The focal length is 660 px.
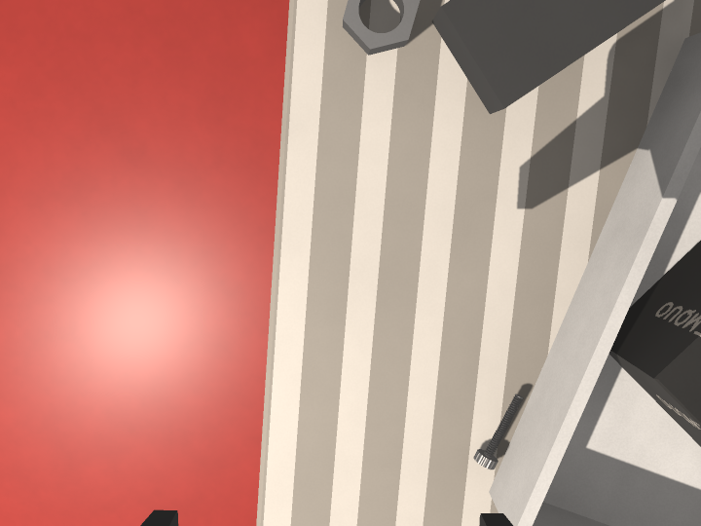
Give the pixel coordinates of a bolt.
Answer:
[488,454]

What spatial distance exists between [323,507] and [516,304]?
120mm

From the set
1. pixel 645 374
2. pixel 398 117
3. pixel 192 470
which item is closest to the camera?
pixel 645 374

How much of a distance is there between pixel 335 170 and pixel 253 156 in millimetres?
812

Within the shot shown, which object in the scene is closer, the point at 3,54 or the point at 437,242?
the point at 437,242

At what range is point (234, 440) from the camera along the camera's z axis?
111.9cm

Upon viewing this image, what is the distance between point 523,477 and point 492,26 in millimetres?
171

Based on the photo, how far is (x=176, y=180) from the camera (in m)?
1.058

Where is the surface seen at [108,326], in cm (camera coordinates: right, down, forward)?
(-39.7, 10.5, 108.8)

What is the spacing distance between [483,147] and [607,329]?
8.5cm

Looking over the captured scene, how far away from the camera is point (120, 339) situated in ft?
3.581

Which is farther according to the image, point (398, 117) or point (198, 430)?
point (198, 430)

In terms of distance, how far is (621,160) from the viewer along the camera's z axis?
0.882 feet

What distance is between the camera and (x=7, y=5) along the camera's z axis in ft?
3.335

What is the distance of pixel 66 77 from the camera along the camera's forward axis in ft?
3.388

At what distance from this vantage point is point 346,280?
0.274m

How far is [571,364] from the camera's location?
0.837ft

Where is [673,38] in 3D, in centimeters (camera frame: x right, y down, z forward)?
(12.8, -8.9, 26.3)

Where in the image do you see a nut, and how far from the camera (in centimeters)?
[380,40], 24.8 centimeters
